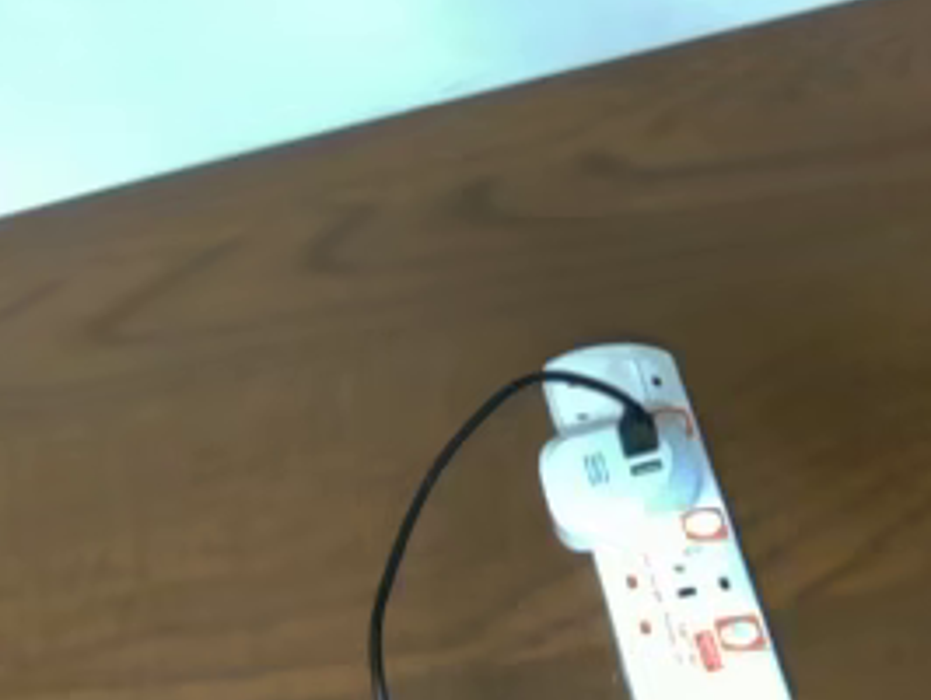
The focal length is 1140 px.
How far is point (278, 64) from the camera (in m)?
0.650
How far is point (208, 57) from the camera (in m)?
0.636
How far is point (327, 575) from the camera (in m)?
0.579
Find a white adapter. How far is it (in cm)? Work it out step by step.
Location: (635, 505)
Edges: (598, 573), (733, 525)
Apparent span = √((733 - 598)² + (573 - 525)²) = 143 px
Real span ≈ 6.8 cm
Distance = focal length · real span / apparent span = 1140 · 6.8 / 143 = 54.2 cm
